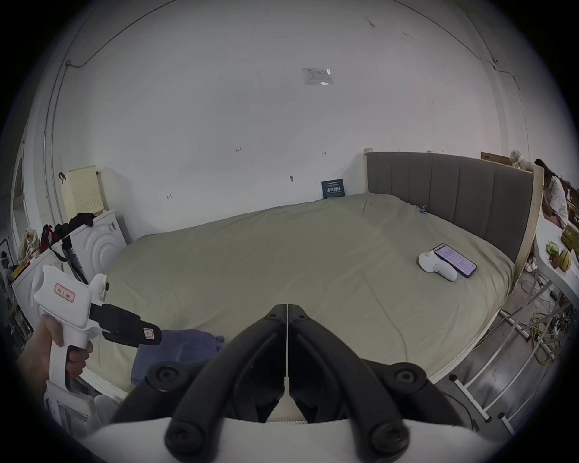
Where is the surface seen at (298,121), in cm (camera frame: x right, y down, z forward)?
(6.3, -78.7, 106.1)

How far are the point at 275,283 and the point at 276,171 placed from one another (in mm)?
923

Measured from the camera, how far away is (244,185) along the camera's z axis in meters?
1.184

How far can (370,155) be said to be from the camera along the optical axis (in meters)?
1.062

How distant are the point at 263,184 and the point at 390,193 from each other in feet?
2.823

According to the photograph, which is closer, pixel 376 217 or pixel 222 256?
pixel 222 256

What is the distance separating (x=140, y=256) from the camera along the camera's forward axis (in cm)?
76.0

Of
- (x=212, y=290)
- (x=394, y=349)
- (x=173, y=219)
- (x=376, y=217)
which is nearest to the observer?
(x=394, y=349)

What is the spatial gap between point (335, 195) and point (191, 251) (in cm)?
107.2

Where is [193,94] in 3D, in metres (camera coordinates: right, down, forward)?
(-0.715, -1.017, 0.864)

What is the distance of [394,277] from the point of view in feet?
1.296

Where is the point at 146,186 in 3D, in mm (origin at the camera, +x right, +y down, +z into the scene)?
(-1188, -377, 1060)

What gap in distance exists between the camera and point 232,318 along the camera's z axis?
36.0 centimetres

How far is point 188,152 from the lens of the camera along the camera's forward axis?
1033 mm

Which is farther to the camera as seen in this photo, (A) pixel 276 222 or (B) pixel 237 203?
(B) pixel 237 203

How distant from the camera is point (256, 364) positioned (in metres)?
0.057

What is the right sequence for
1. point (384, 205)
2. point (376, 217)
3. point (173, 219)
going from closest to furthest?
1. point (376, 217)
2. point (384, 205)
3. point (173, 219)

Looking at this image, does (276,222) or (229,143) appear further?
(229,143)

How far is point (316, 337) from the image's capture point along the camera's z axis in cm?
6.9

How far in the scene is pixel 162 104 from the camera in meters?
0.837

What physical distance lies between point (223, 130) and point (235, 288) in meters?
1.087

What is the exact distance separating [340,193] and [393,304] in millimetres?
1098

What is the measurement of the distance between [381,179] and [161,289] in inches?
51.24
